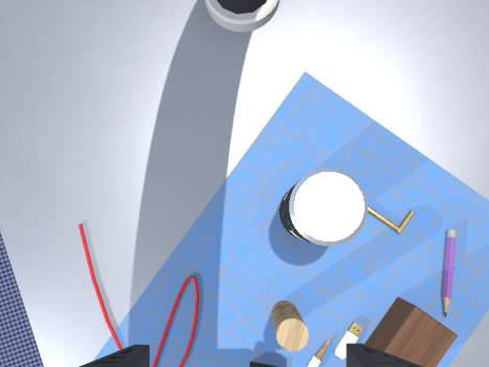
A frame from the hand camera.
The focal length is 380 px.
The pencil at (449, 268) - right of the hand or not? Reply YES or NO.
YES.
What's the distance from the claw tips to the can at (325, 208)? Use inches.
7
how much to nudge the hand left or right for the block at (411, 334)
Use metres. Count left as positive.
-0.16
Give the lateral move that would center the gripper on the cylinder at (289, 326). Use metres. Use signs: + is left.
-0.04
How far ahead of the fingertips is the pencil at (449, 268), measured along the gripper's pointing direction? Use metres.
0.27
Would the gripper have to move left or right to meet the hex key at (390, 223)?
right
